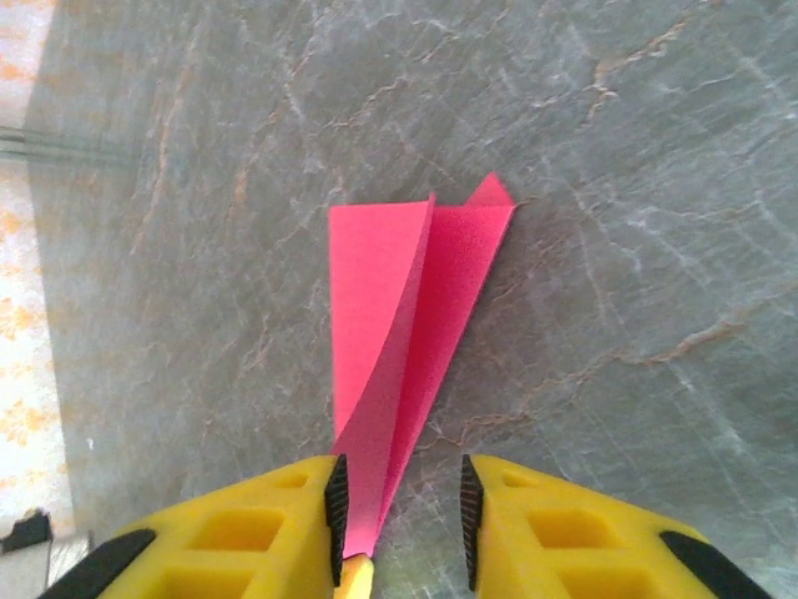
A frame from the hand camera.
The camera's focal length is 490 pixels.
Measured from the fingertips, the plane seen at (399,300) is 3.5 in away.
